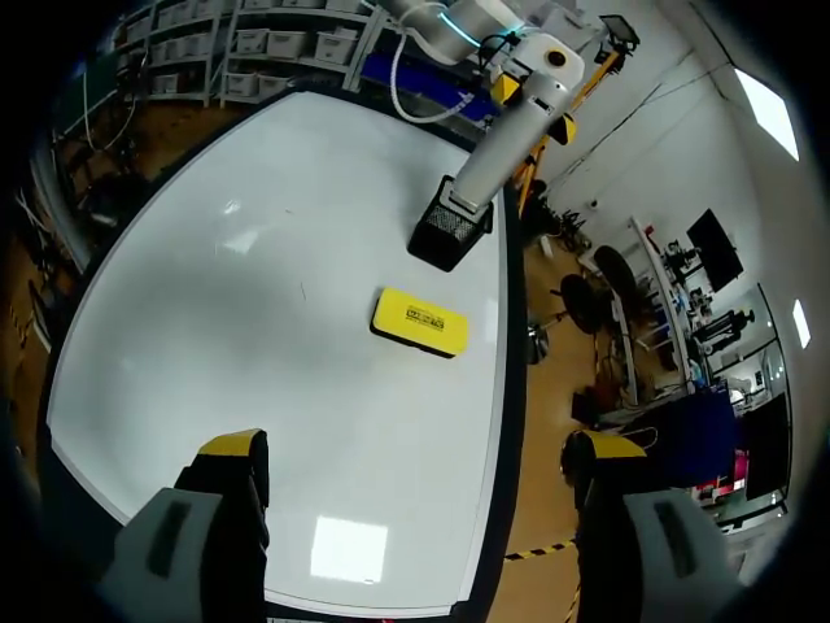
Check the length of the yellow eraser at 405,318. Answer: approx. 4.3 inches
